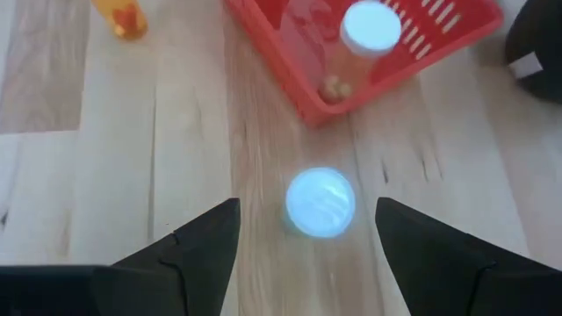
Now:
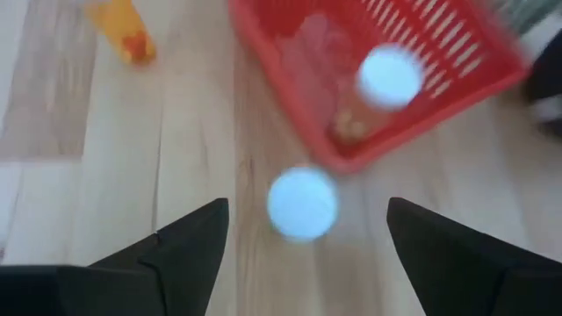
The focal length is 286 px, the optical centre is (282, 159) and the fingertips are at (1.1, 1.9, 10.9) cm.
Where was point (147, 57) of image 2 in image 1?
[140, 30]
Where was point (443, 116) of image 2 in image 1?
[425, 63]
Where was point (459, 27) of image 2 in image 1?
out of view
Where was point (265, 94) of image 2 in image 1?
[255, 62]
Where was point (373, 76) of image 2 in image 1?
[356, 26]
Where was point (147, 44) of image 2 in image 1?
[138, 16]
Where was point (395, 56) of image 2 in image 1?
[376, 6]
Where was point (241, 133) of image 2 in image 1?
[233, 100]
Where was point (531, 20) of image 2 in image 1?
out of view
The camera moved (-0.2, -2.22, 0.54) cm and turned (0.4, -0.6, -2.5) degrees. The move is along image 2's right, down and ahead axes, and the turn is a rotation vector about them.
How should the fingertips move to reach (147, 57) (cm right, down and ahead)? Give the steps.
In image 1: (140, 30)
Lens distortion: small
With the camera's turn undone = (140, 30) rotated by (-0.4, 0.6, 2.5) degrees = (150, 27)
Parallax in y = 27 − 57 = -30 px
Pixels from centre = 27 − 159 = -132 px
Depth = (focal length × move down − pixels from centre × move ahead) ÷ parallax = (286 × (-2.22) − (-132) × 0.54) ÷ (-30) = (-634.92 − (-71.28)) ÷ (-30) = -563.64 ÷ (-30) = 18.8 cm
Right of the camera = (x − centre x) × depth ÷ focal length = (147 − 282) × 18.8 ÷ 286 = -8.9 cm
Down from the camera = (y − centre y) × depth ÷ focal length = (57 − 159) × 18.8 ÷ 286 = -6.7 cm
Offset = (right, down, depth) − fingertips = (-8.9, -6.7, 18.8) − (1.1, 1.9, 10.9) = (-10.0, -8.6, 7.9) cm
Is that point where the fingertips would close? no
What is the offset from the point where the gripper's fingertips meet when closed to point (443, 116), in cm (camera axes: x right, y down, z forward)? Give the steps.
In image 1: (425, 63)
Lens distortion: small
With the camera's turn undone = (425, 63) rotated by (-0.4, 0.6, 2.5) degrees = (432, 71)
Parallax in y = 71 − 116 = -45 px
Pixels from centre = 71 − 159 = -88 px
Depth = (focal length × move down − pixels from centre × move ahead) ÷ parallax = (286 × (-2.22) − (-88) × 0.54) ÷ (-45) = (-634.92 − (-47.52)) ÷ (-45) = -587.4 ÷ (-45) = 13.1 cm
Right of the camera = (x − centre x) × depth ÷ focal length = (443 − 282) × 13.1 ÷ 286 = 7.4 cm
Down from the camera = (y − centre y) × depth ÷ focal length = (116 − 159) × 13.1 ÷ 286 = -2.0 cm
Offset = (right, down, depth) − fingertips = (7.4, -2.0, 13.1) − (1.1, 1.9, 10.9) = (6.3, -3.9, 2.2) cm
Is that point where the fingertips would close? no
